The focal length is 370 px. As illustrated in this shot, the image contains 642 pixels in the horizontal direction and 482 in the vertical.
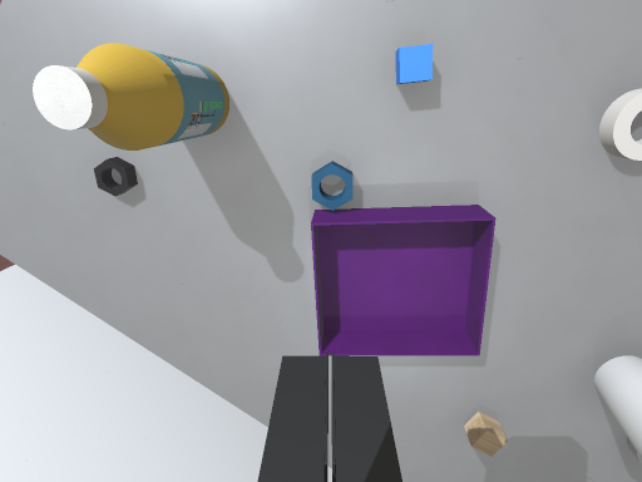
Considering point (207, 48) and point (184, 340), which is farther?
point (184, 340)

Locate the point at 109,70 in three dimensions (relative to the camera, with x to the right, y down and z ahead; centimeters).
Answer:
(-11.7, -9.4, 20.4)

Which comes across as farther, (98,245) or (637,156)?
(98,245)

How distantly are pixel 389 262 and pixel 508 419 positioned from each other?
259 mm

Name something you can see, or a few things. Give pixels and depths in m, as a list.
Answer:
- cube (485, 433): 0.425 m
- nut (326, 197): 0.356 m
- tray (401, 280): 0.394 m
- bottle (133, 97): 0.211 m
- block (414, 64): 0.301 m

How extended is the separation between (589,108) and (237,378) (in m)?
0.465

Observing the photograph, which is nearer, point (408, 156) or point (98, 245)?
point (408, 156)

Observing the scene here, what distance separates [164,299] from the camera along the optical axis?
426mm

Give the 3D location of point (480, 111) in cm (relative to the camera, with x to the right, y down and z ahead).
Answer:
(14.4, -11.7, 33.4)

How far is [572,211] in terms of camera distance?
0.359m

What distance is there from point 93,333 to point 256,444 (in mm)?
385

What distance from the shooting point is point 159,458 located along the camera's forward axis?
606 millimetres

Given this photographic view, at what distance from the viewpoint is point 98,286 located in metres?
0.426

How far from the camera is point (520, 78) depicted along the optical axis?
32.3 centimetres

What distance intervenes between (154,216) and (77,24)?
0.602 ft

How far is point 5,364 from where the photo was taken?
1.846 ft

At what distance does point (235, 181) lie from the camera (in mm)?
372

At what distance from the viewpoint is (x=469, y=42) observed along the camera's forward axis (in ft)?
1.035
